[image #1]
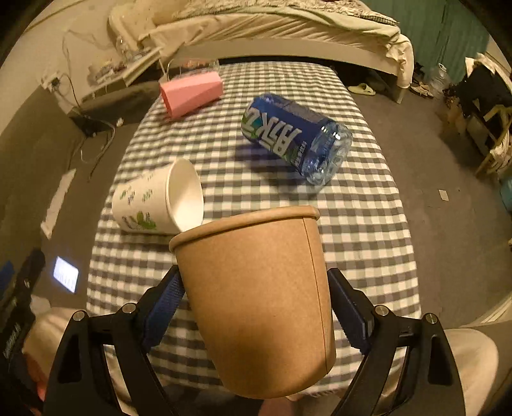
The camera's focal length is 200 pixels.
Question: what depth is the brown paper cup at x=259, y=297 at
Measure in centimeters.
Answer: Looks like 7.9 centimetres.

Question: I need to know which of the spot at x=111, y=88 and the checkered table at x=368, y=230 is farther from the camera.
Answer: The spot at x=111, y=88 is the farther one.

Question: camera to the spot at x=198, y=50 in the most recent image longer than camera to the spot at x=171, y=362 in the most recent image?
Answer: Yes.

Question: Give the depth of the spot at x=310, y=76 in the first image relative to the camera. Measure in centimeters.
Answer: Roughly 33.0 centimetres from the viewpoint.

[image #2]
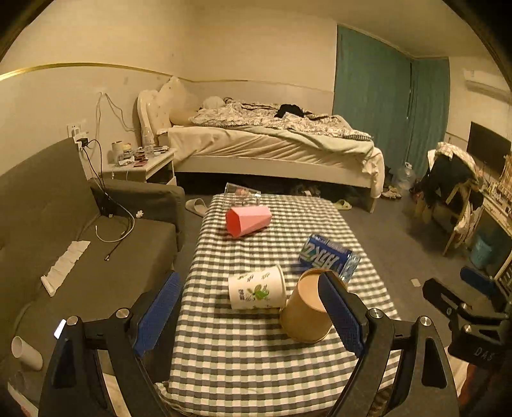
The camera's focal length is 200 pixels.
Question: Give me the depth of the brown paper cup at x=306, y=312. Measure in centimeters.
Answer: 22.3 centimetres or so.

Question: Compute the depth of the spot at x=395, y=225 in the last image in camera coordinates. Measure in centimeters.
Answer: Somewhere near 150.2 centimetres.

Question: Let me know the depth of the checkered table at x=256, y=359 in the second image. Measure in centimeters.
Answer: The checkered table at x=256, y=359 in the second image sits about 22.6 centimetres away.

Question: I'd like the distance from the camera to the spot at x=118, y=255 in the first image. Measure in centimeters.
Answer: Looks like 18.9 centimetres.

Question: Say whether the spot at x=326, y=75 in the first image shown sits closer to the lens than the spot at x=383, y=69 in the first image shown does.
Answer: Yes.

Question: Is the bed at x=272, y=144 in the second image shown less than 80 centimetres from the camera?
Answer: No.

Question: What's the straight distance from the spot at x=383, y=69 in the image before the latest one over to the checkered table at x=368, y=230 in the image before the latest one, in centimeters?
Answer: ~149.4 centimetres

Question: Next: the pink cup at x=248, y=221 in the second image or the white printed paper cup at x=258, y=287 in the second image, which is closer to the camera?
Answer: The nearer one is the white printed paper cup.

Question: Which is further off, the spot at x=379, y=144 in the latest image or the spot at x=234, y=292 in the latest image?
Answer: The spot at x=379, y=144 in the latest image is further away.

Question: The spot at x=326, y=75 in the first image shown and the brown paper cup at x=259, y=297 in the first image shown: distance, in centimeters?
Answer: Looks like 45.1 centimetres.

